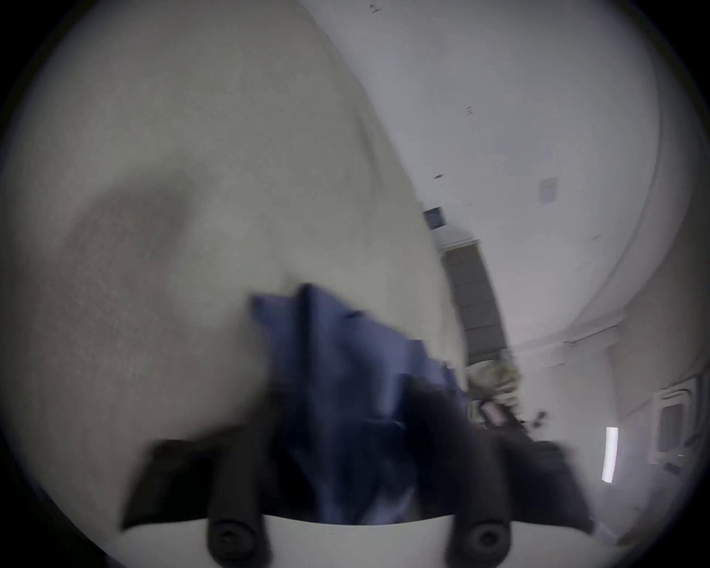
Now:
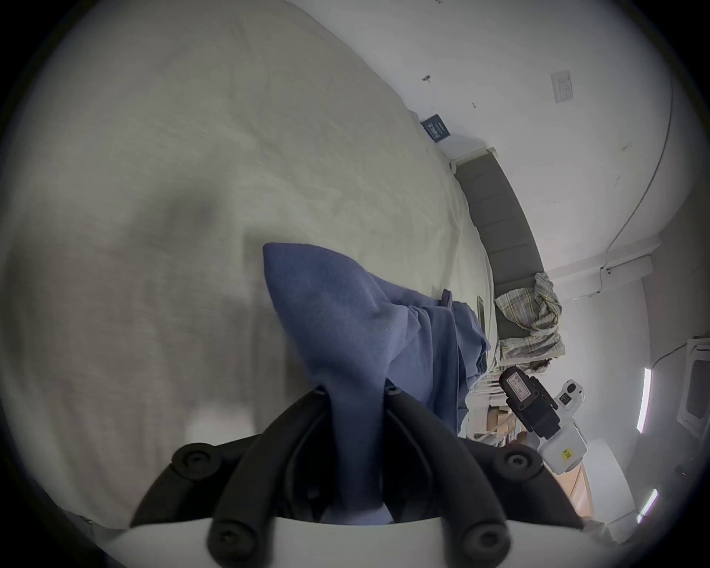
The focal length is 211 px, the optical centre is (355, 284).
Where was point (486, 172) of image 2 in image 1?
[468, 260]
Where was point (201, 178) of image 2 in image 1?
[376, 287]
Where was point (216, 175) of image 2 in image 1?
[379, 286]
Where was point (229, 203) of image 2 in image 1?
[383, 303]
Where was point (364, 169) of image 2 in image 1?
[411, 276]
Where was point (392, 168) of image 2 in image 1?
[419, 271]
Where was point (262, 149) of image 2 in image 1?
[387, 269]
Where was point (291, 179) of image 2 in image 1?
[395, 289]
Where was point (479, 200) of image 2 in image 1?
[460, 284]
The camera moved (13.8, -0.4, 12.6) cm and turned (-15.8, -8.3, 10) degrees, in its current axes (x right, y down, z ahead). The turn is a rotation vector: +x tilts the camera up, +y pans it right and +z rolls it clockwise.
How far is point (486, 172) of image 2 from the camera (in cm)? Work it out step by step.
Match in image 1: (468, 260)
Lens distortion: too large to triangulate
Depth by eye: about 95.8 cm
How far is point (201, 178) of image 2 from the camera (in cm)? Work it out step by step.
Match in image 1: (376, 287)
Lens distortion: too large to triangulate
Depth by eye: about 9.0 cm
